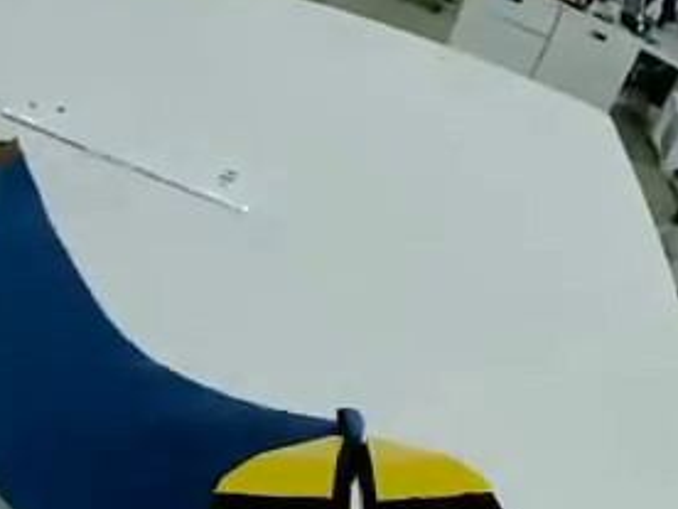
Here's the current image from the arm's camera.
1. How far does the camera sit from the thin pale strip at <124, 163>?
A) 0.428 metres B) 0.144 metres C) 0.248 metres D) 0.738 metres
A)
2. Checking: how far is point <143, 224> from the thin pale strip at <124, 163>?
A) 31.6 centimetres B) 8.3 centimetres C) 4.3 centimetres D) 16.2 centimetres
B)
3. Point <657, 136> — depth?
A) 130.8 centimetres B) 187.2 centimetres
B)
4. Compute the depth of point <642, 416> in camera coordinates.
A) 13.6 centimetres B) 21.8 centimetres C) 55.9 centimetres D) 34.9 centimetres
D)
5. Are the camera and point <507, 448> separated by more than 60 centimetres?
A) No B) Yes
A)
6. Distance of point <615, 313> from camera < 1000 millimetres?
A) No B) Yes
B)
